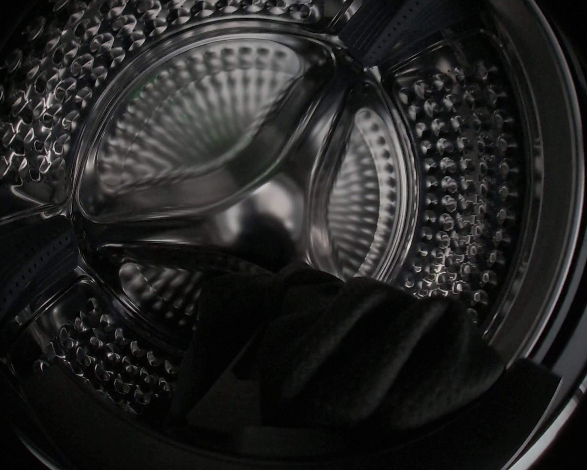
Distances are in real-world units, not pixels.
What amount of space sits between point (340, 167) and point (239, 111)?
0.421 ft

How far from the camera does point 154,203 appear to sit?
0.14m

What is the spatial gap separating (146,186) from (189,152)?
0.06 meters

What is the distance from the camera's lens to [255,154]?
14.7cm

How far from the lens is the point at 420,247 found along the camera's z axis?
0.782 ft

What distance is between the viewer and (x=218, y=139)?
143 millimetres

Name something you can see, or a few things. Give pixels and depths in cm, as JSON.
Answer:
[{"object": "drum", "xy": [190, 130], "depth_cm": 13.9}]

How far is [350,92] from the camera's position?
174 mm

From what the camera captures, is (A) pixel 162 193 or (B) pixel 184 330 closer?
(A) pixel 162 193

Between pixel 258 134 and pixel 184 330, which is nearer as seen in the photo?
pixel 258 134

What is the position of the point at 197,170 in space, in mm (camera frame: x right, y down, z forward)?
(-92, -62, 141)

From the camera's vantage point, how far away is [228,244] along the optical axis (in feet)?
0.53

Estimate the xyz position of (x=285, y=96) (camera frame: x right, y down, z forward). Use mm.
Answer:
(-8, -152, 153)

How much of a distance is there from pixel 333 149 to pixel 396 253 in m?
0.20

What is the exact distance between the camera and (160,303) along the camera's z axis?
192 millimetres

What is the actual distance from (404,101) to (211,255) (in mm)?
323

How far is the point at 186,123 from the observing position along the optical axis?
0.14m
